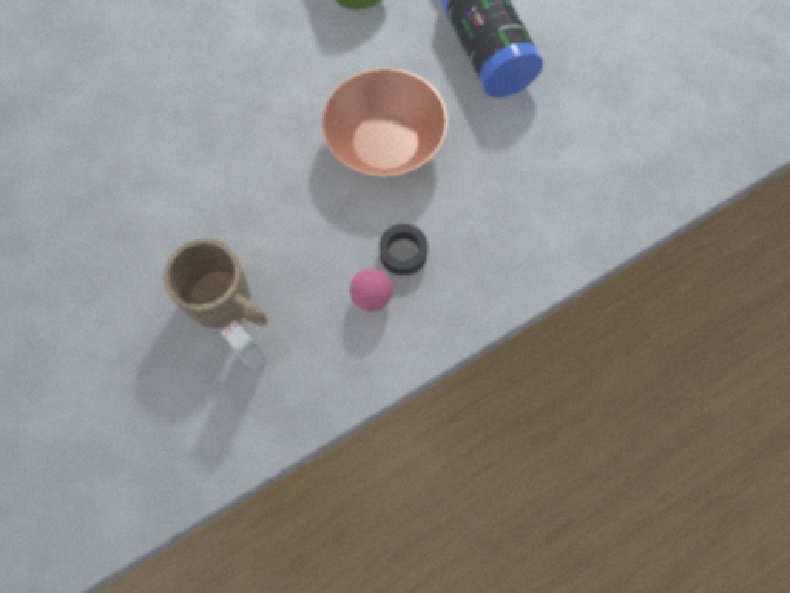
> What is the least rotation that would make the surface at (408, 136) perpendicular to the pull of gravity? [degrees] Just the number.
1
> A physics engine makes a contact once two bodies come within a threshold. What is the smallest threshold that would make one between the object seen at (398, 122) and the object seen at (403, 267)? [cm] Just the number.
5.0
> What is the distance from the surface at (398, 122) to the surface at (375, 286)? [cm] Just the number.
21.4
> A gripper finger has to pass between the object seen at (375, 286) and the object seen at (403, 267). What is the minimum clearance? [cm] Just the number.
1.2
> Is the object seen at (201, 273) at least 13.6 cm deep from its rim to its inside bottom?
No.
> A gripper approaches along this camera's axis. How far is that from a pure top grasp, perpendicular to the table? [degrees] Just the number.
21
